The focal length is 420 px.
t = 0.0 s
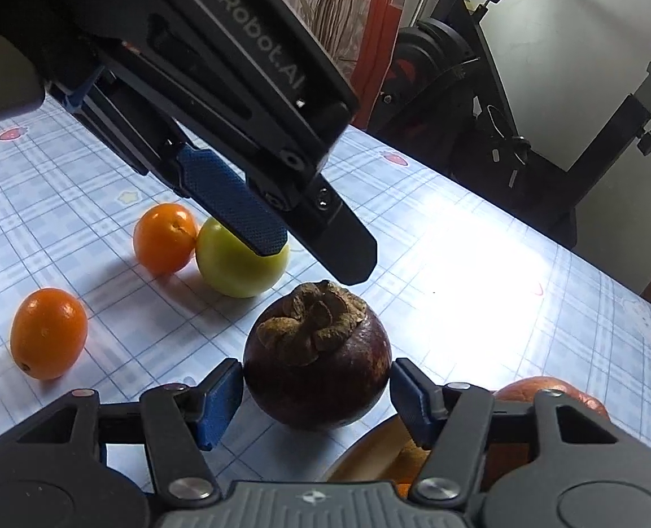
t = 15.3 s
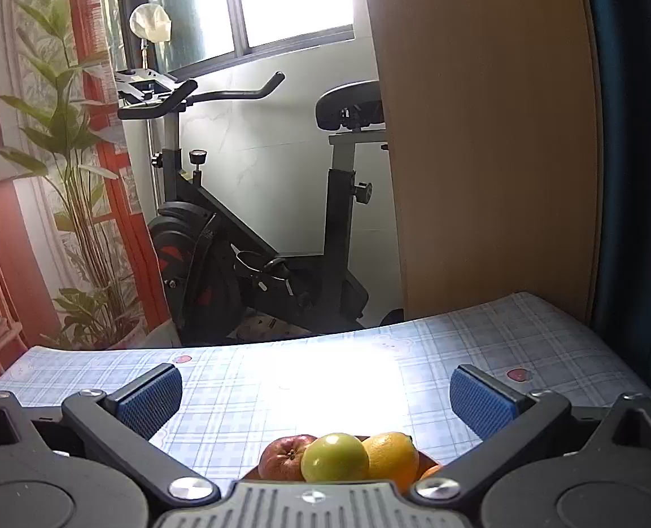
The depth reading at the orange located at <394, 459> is 11.6 inches.
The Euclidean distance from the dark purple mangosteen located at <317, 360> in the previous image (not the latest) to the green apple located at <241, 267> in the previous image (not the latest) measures 3.4 inches.
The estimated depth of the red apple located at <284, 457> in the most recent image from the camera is 12.1 inches.
